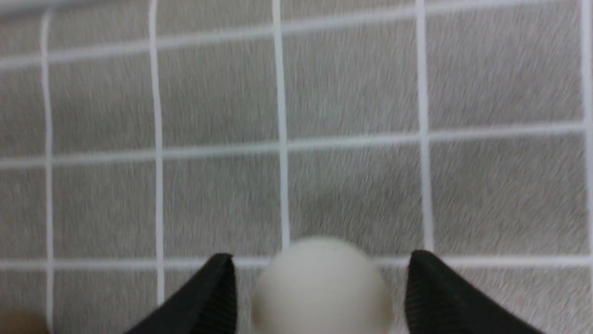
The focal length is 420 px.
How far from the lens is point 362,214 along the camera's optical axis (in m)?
0.145

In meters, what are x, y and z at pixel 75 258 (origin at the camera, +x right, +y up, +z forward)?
(-0.091, -0.033, 0.167)

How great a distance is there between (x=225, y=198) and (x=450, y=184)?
3.11 inches

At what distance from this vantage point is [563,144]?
133 millimetres

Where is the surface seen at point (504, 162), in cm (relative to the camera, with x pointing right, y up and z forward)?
(6.4, 0.4, 13.6)

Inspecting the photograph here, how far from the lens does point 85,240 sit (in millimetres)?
166

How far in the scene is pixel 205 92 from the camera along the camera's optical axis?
6.24 inches

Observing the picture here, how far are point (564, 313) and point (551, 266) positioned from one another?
15 mm

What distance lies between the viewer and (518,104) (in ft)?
0.446

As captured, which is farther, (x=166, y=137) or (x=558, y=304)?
(x=166, y=137)

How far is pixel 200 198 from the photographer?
15.7cm

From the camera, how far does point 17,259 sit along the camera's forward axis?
0.566ft

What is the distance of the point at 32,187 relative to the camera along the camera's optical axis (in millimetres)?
173

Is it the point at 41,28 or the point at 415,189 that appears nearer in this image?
the point at 415,189

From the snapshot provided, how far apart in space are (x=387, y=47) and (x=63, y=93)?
0.425 ft

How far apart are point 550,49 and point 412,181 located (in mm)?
60

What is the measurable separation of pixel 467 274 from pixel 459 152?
1.56 inches

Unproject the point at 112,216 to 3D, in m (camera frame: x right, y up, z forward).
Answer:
(-0.075, -0.016, 0.164)

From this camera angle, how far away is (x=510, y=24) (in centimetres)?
13.7
